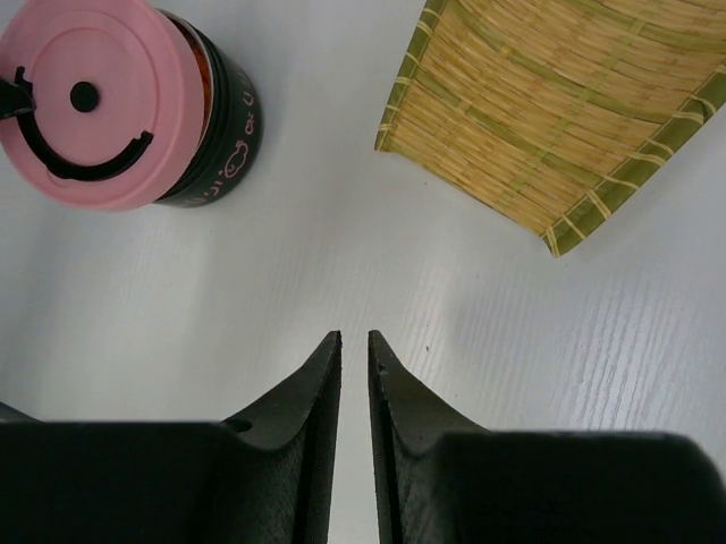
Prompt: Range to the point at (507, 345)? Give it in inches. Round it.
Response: About 11 inches

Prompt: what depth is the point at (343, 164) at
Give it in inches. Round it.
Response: About 12 inches

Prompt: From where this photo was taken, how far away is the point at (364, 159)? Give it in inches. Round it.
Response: About 12 inches

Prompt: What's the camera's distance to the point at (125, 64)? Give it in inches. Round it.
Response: About 9 inches

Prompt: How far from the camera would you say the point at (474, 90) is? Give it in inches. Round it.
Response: About 10 inches

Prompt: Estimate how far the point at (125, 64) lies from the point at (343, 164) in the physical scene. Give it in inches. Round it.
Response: About 5 inches

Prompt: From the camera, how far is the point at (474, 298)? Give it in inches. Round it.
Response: About 11 inches

